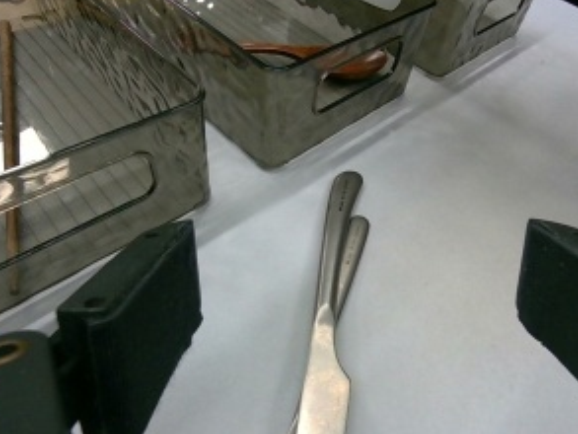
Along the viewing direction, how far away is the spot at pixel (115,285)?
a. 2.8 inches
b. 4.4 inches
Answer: a. 2.8 inches
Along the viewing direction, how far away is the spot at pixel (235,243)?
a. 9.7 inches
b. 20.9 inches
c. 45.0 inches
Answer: a. 9.7 inches
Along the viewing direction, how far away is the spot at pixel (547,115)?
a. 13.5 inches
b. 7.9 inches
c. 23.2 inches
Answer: a. 13.5 inches
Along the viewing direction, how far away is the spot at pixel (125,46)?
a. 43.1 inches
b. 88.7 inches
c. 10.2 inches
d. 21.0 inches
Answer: c. 10.2 inches
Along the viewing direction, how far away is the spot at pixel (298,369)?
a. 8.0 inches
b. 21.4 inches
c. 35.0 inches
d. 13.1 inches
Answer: a. 8.0 inches
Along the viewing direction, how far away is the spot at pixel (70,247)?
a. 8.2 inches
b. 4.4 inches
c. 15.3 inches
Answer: a. 8.2 inches
